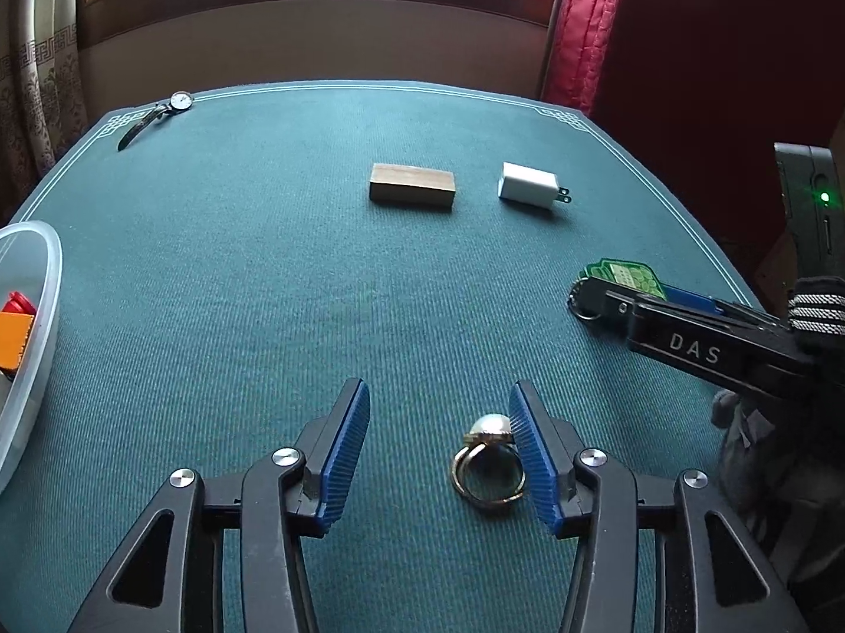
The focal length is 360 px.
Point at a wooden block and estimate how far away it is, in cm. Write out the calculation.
Location: (413, 186)
Edge pixels: (370, 182), (455, 191)
Size in pixels = sqrt((455 - 370)**2 + (191 - 182)**2) = 85 px
True size ~ 5.8 cm
Distance from the camera = focal length * true size / size in pixels = 360 * 5.8 / 85 = 24.6 cm
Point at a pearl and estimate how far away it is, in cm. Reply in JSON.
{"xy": [489, 468], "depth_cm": 13.5}
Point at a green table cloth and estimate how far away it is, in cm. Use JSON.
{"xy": [259, 306], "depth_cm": 16.8}
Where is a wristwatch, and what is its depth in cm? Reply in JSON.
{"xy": [181, 101], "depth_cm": 31.9}
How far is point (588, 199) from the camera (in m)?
0.305
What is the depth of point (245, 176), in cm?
24.0
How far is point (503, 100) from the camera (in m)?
0.465
